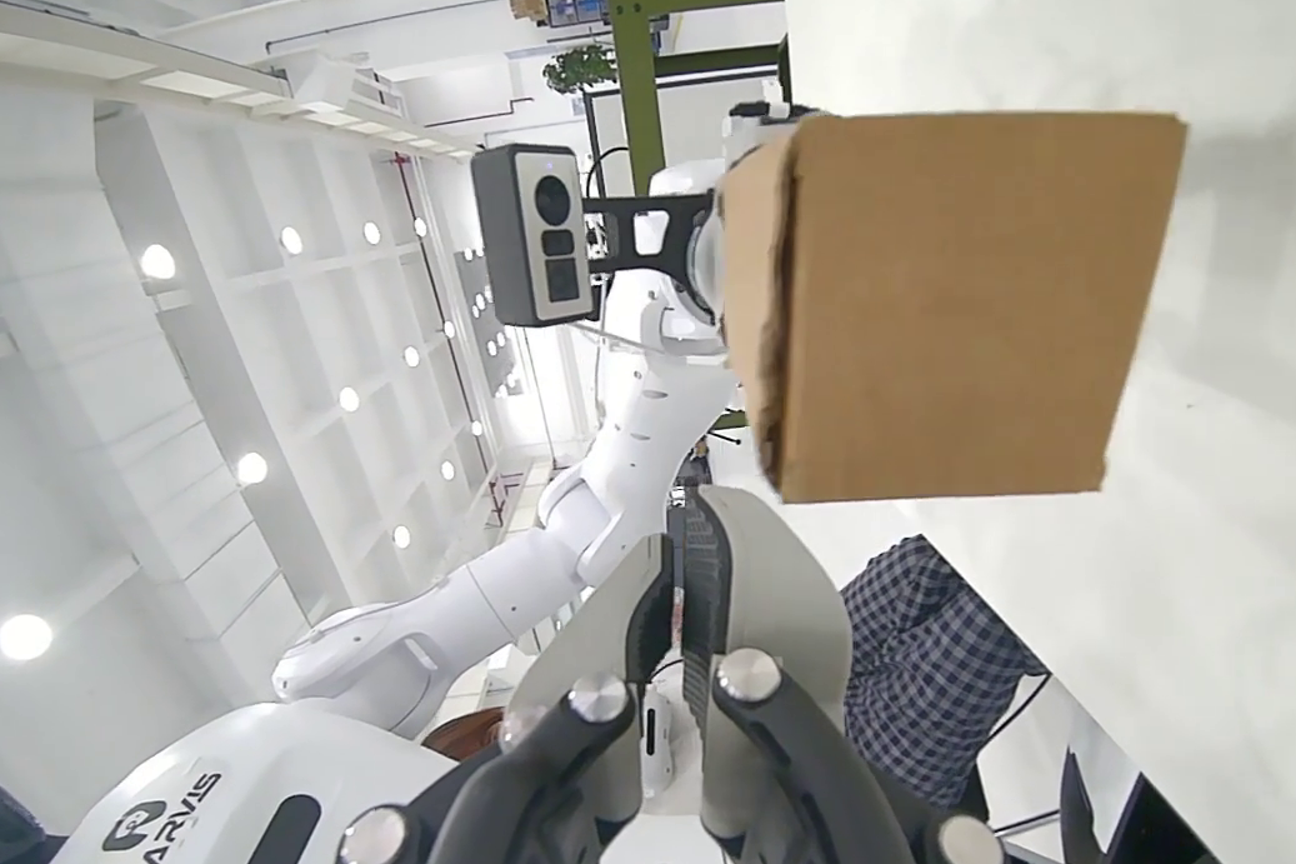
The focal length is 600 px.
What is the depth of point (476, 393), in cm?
684.1
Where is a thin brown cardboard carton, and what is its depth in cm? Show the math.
Position in the image: (934, 296)
Opposite edges: (952, 115), (957, 495)
Apparent size = √((957 − 952)² + (495 − 115)²) = 380 px
Physical size ≈ 9.3 cm
Distance from the camera = focal length × physical size ÷ apparent size = 600 × 9.3 ÷ 380 = 14.7 cm
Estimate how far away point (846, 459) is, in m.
0.162
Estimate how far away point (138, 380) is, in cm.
359.2
